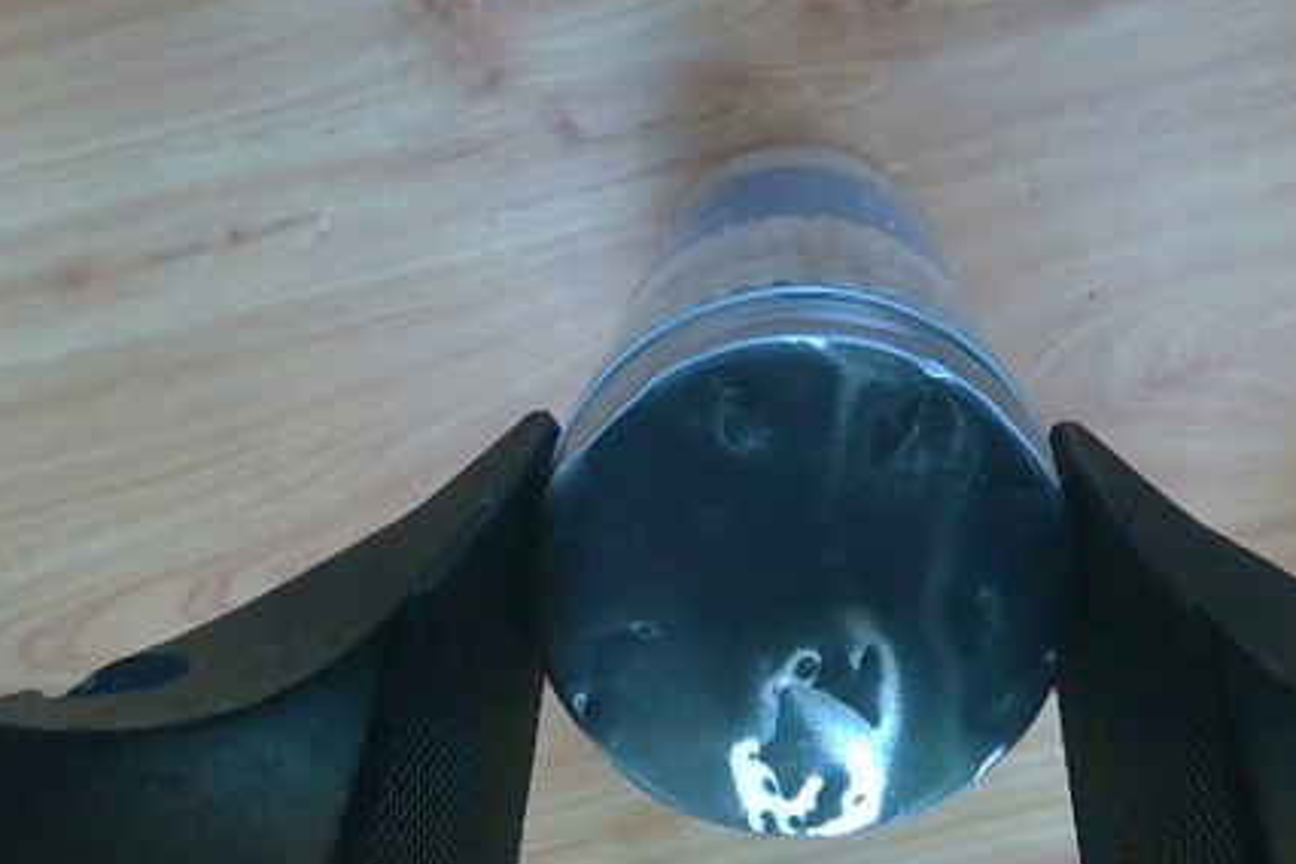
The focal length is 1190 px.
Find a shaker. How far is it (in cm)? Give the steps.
Pixel: (804, 646)
Endpoints: (551, 465), (1064, 524)
Span in the image = √((1064 − 551)² + (524 − 465)²) = 516 px
True span ≈ 5.1 cm
Distance from the camera = focal length × true span ÷ span in the image = 1190 × 5.1 ÷ 516 = 11.8 cm
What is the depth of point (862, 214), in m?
0.185
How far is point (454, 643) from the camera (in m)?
0.093
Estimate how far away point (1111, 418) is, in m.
0.277
